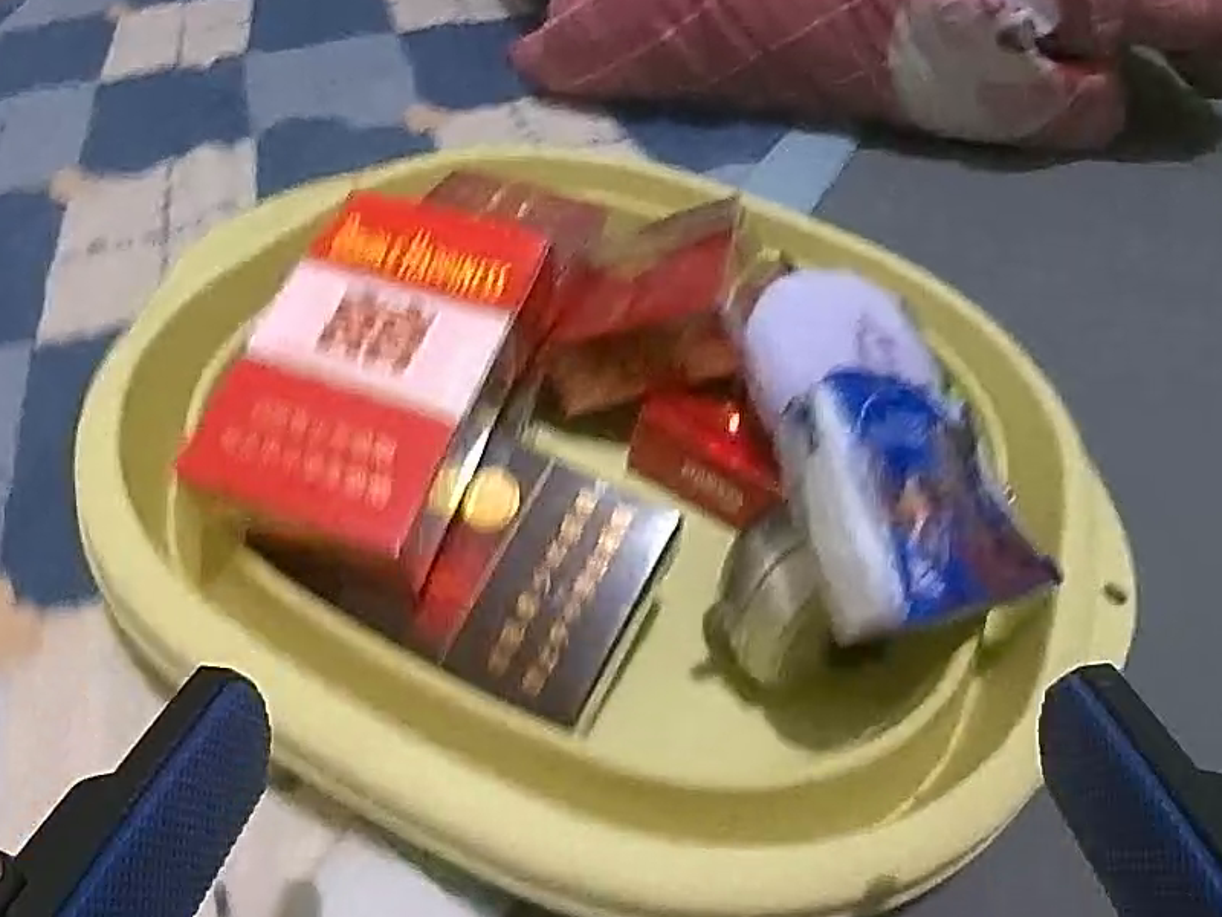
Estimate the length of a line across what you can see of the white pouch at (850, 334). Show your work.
Actual span ≈ 5.2 cm
Edge pixels: (739, 360), (911, 320)
Span in pixels = √((911 − 739)² + (360 − 320)²) = 177 px
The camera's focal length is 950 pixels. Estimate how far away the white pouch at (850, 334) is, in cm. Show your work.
Depth = focal length × actual span / span in pixels = 950 × 5.2 / 177 = 27.9 cm
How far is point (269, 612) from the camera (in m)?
0.23
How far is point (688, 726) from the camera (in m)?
0.23
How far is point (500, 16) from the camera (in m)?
0.63
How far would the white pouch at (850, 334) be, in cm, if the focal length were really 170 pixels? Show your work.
Depth = focal length × actual span / span in pixels = 170 × 5.2 / 177 = 5.0 cm
